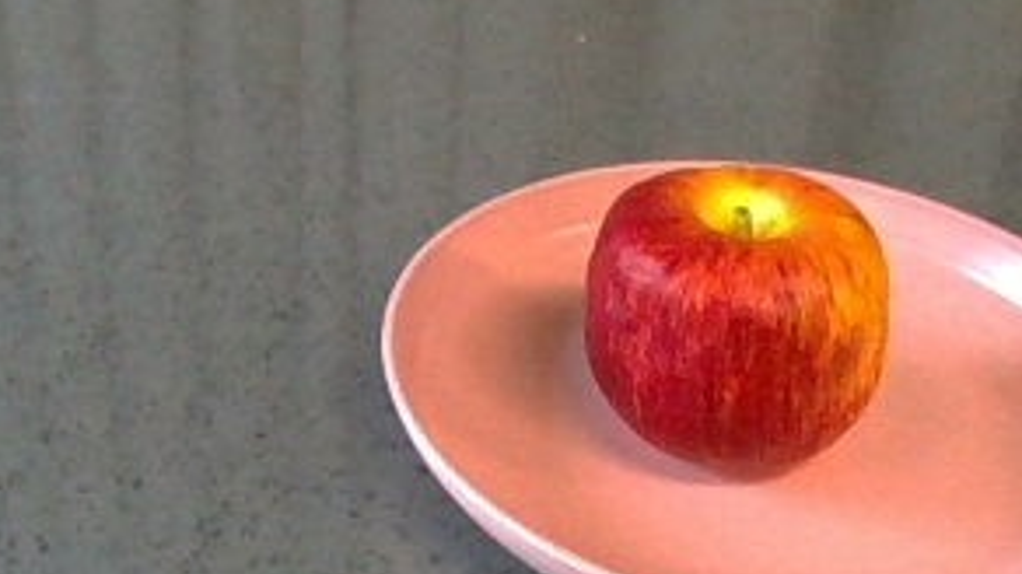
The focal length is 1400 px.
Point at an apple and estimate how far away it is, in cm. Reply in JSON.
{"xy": [740, 316], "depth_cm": 30.0}
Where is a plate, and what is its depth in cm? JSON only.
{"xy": [1013, 488], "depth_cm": 33.1}
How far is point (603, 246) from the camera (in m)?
0.324
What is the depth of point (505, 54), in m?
0.589
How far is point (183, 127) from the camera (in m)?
0.519
